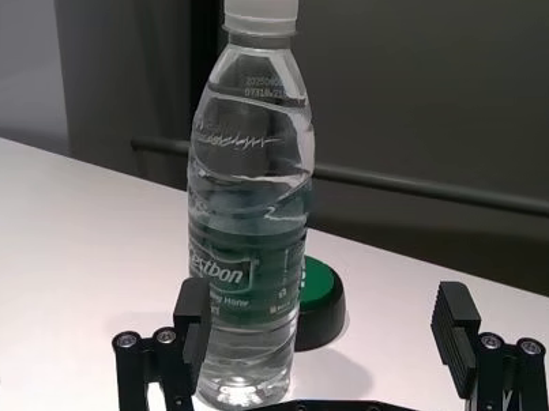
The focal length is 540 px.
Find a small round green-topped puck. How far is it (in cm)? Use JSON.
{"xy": [322, 297], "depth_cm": 36.0}
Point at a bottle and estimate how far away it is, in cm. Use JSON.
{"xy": [252, 135], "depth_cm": 23.1}
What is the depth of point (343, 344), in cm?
36.8
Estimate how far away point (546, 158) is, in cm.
81.4
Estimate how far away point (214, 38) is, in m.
0.899
